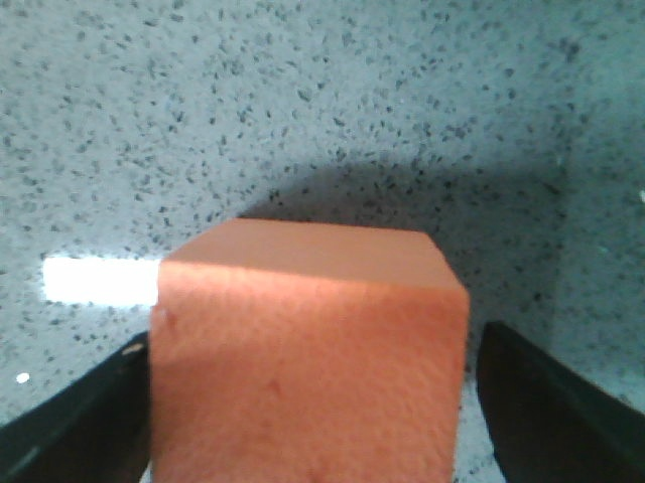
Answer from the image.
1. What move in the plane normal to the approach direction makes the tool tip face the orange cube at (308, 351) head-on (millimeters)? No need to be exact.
Left by 5 mm, up by 16 mm
